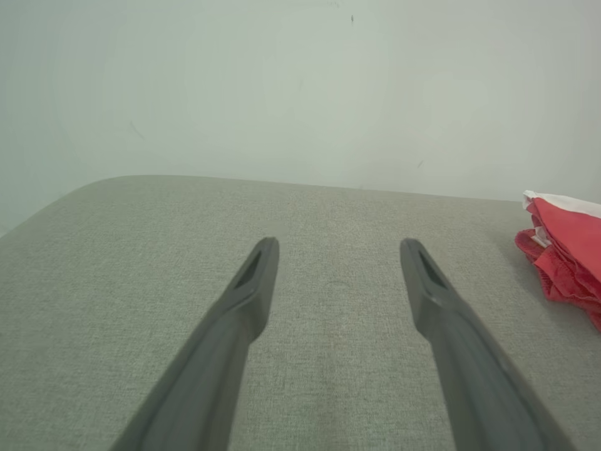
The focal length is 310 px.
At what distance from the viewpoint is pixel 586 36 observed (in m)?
0.489

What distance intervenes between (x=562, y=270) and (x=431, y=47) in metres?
0.457

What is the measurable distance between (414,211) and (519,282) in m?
0.153

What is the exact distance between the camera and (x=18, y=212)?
72.3 centimetres

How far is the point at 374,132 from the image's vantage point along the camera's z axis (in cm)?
60.0

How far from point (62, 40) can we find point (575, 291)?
32.32 inches

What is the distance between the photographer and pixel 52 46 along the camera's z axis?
0.546m

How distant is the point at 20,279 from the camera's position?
0.275 meters

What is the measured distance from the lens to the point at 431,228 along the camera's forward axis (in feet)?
1.170

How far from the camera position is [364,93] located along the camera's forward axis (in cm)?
56.4

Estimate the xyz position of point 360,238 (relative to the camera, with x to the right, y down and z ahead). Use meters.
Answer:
(0.067, 0.014, 0.330)

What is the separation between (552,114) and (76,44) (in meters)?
0.923

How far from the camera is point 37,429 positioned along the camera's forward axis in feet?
0.575

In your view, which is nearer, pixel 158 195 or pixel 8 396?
pixel 8 396

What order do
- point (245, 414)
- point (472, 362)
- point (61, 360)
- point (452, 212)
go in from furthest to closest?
point (452, 212), point (61, 360), point (245, 414), point (472, 362)

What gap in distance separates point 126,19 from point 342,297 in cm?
59.6

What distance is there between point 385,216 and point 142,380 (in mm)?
297

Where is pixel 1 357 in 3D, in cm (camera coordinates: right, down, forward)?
(-20.0, 8.9, 21.0)

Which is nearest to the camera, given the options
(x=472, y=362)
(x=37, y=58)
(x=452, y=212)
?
(x=472, y=362)

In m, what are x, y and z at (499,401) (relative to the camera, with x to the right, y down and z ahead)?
(0.037, 0.033, 0.054)

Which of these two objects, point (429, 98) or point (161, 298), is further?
point (429, 98)

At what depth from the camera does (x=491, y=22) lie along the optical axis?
49.2cm

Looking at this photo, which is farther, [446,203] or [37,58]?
[37,58]
